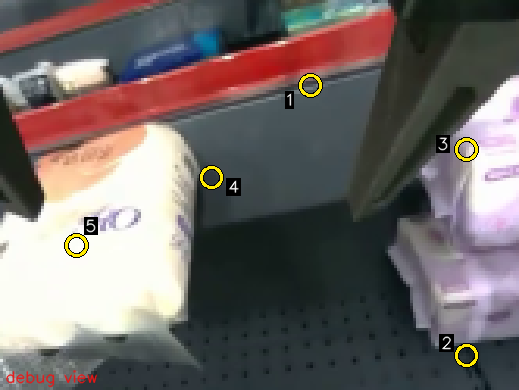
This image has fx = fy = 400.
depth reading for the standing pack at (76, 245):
8.6 inches
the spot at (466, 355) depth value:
18.0 inches
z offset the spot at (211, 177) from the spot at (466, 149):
4.3 inches
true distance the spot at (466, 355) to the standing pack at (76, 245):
17.0 inches
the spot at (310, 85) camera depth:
12.7 inches
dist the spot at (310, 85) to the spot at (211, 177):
4.9 inches
